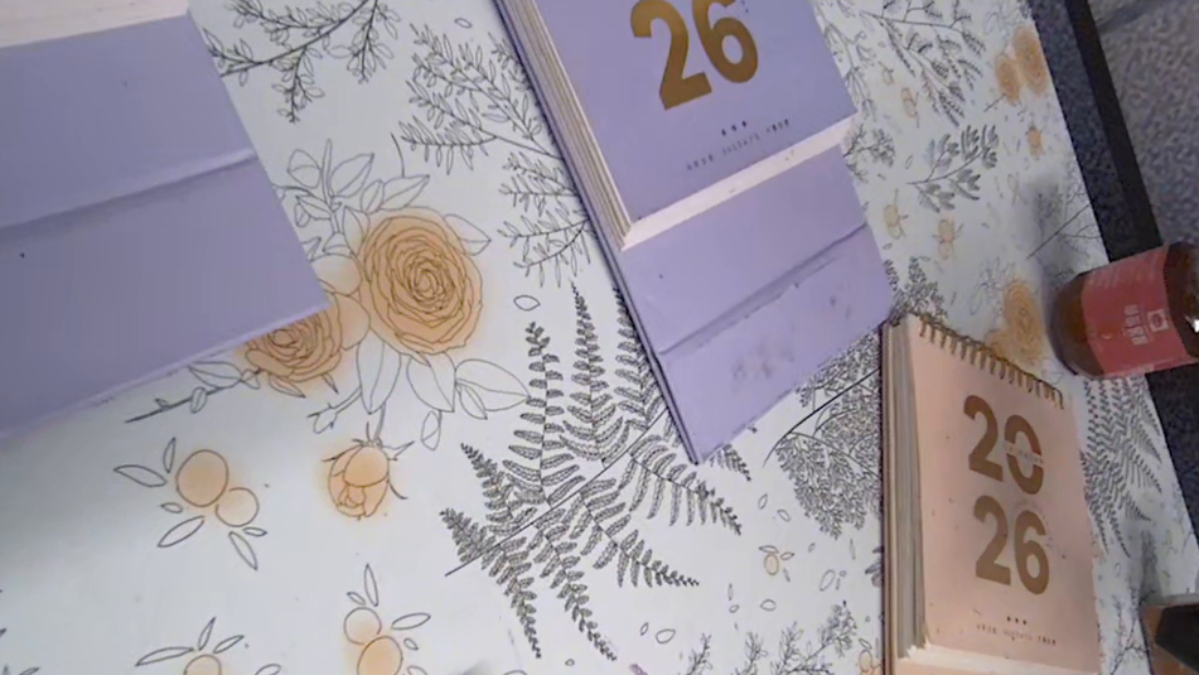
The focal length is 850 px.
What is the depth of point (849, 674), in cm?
33.5
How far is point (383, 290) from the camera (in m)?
0.238
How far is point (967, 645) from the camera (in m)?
0.362
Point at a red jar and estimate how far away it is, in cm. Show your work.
Location: (1166, 305)
Edges: (1142, 252), (1175, 366)
Size in pixels = sqrt((1175 - 1142)^2 + (366 - 252)^2) = 119 px
Actual size ≈ 5.8 cm
Distance = focal length * actual size / size in pixels = 850 * 5.8 / 119 = 41.4 cm
